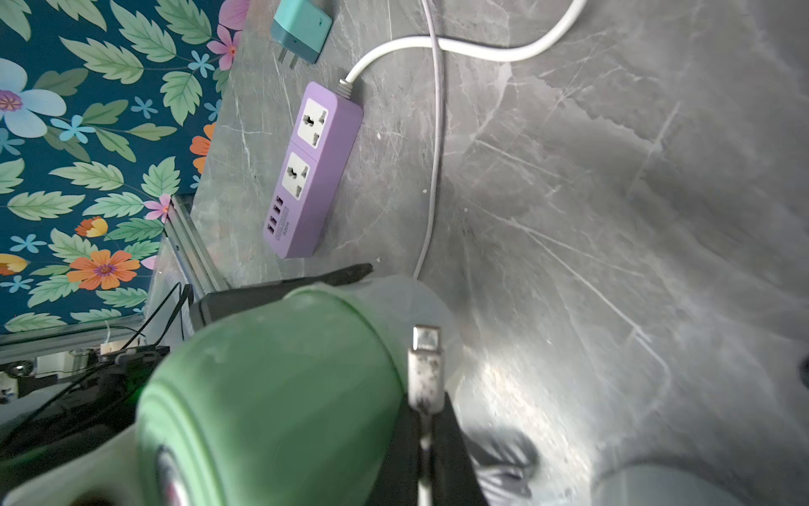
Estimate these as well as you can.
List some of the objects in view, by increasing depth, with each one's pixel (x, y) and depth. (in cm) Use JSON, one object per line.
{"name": "purple power strip", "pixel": [324, 133], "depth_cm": 25.0}
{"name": "teal power adapter", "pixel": [302, 28], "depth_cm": 27.0}

